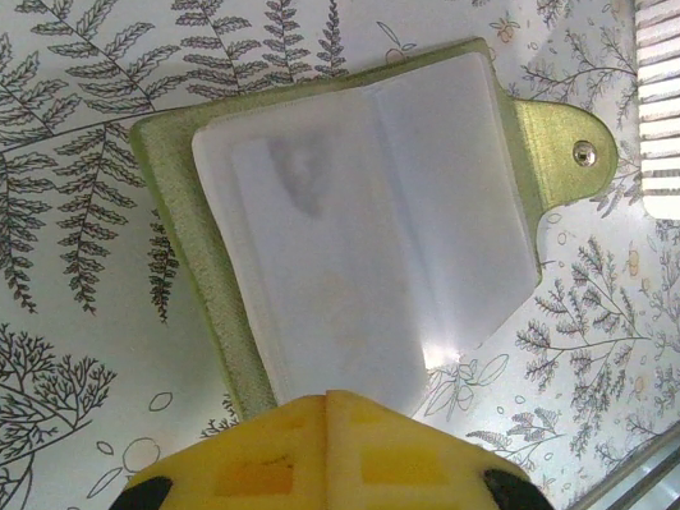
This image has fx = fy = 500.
Which has more distance from the camera: the fern-printed tabletop seen at 32,82 or the open card holder seen at 352,223?
the open card holder

Is the spot at 212,272 nearer to the camera than the spot at 657,86, or the other way round?
the spot at 212,272

closest to cam between the spot at 85,164 and the spot at 361,56?
the spot at 85,164

